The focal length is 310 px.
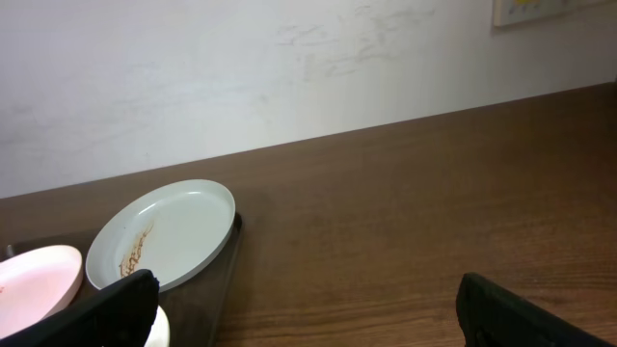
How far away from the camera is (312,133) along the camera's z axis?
622mm

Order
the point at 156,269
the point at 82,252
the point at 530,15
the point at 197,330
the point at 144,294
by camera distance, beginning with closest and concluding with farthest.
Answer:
1. the point at 144,294
2. the point at 197,330
3. the point at 156,269
4. the point at 82,252
5. the point at 530,15

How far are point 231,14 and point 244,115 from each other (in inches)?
6.86

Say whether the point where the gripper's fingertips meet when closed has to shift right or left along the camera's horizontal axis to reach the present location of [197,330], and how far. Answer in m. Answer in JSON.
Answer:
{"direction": "left", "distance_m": 0.100}

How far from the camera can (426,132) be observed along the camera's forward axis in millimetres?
547

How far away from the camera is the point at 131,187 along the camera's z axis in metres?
0.60

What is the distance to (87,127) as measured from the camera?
0.61 meters

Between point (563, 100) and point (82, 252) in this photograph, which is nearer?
point (82, 252)

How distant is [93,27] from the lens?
1.721ft

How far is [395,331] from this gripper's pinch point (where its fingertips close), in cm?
19.7

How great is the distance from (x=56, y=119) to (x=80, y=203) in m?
0.18

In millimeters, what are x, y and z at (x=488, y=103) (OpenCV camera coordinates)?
(349, -131, 593)

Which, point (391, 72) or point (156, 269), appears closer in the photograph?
point (156, 269)

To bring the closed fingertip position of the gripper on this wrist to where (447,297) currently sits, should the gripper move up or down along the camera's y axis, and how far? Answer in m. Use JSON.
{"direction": "down", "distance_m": 0.073}

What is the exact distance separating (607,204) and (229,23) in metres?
0.56

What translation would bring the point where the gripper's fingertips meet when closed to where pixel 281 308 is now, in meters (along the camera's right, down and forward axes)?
(-0.022, 0.093, 0.197)

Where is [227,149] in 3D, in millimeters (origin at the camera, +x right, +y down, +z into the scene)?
(-161, -46, 639)

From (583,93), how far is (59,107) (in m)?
0.97

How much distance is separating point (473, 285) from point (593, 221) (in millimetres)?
325

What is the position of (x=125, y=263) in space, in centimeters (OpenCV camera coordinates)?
(-22.0, 11.2, 38.0)

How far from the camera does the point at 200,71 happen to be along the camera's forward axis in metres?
0.56

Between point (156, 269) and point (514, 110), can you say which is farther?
point (514, 110)

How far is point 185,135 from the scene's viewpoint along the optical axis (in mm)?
622

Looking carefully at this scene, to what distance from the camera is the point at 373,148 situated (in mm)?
534

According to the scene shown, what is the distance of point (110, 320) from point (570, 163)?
1.649ft

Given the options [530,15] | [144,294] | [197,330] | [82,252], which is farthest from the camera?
[530,15]

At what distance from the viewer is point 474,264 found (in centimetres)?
29.0
